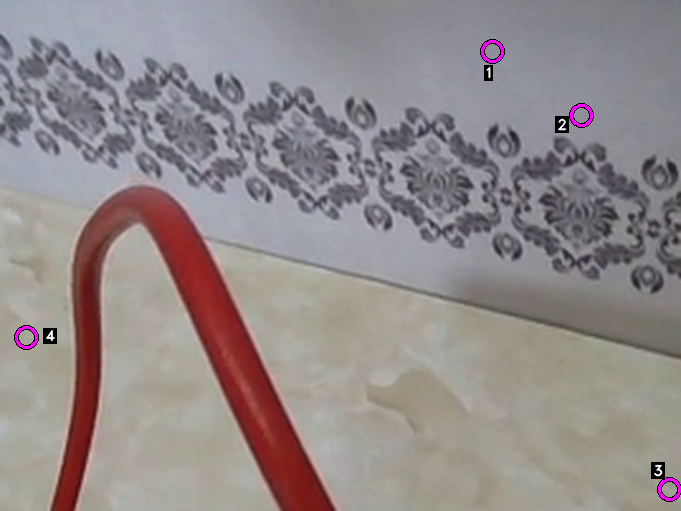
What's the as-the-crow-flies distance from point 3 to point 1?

Roughly 179 millimetres

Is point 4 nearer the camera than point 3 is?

No

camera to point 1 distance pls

Roughly 355 millimetres

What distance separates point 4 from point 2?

Roughly 282 millimetres

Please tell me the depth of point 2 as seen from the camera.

Roughly 356 millimetres

